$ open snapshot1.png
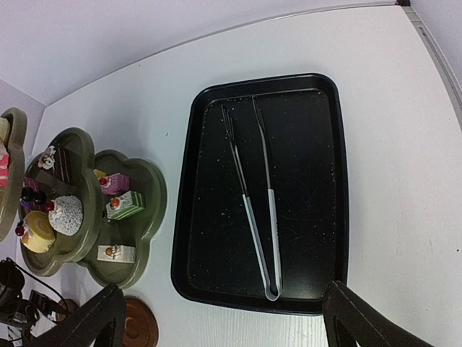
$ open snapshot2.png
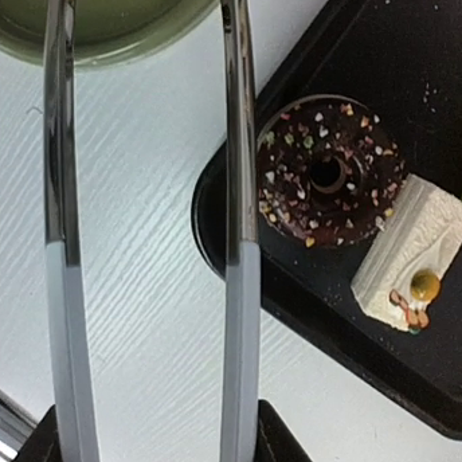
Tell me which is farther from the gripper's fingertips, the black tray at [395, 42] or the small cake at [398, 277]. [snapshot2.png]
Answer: black tray
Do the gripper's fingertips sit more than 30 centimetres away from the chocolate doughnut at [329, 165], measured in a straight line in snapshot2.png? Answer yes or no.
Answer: no
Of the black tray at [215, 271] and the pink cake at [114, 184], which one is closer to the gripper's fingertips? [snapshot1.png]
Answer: black tray
